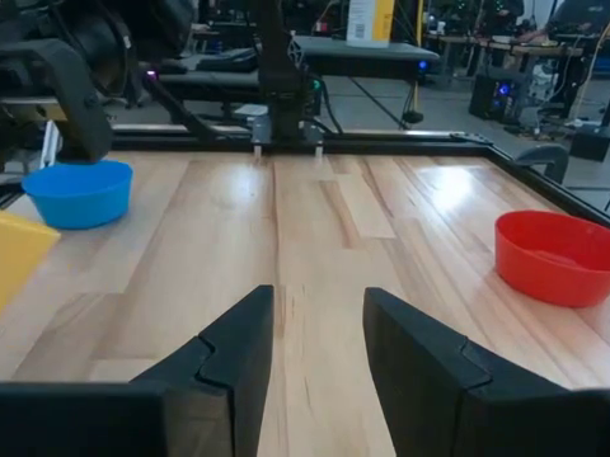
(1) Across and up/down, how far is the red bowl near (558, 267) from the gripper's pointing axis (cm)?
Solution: Move 21.9 centimeters to the right and 9.5 centimeters down.
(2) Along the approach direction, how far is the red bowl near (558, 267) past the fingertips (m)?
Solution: I'd say 0.218 meters.
